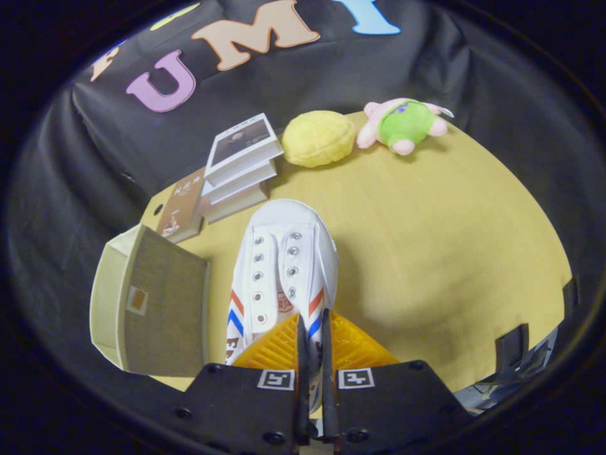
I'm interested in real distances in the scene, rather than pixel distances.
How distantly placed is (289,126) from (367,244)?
34.3 cm

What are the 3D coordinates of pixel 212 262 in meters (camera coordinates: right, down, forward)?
(-0.188, 0.081, 0.394)

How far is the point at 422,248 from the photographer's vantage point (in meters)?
0.262

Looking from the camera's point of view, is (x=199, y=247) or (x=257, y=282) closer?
(x=257, y=282)

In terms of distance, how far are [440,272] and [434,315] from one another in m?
0.069

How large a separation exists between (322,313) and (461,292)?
0.209m

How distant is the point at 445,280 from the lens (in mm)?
223

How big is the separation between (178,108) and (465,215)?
931mm

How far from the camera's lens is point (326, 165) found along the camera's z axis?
1.439 ft

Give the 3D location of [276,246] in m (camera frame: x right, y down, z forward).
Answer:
(-0.022, 0.018, 0.174)

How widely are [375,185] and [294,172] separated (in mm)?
192

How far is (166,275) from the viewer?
27.4cm

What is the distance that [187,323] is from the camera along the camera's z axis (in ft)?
0.903

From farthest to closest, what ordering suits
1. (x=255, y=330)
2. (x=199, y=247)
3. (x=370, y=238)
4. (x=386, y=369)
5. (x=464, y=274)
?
1. (x=199, y=247)
2. (x=370, y=238)
3. (x=464, y=274)
4. (x=255, y=330)
5. (x=386, y=369)

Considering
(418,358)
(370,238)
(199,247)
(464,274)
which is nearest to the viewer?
(418,358)

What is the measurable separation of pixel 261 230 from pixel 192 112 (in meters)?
0.742

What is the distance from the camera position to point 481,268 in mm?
206

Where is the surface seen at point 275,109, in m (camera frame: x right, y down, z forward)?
(-0.106, -0.492, 0.631)

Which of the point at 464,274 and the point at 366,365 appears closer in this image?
the point at 366,365

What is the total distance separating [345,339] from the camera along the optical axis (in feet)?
0.348

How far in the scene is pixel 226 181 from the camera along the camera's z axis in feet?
1.316

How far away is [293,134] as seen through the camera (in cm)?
39.3
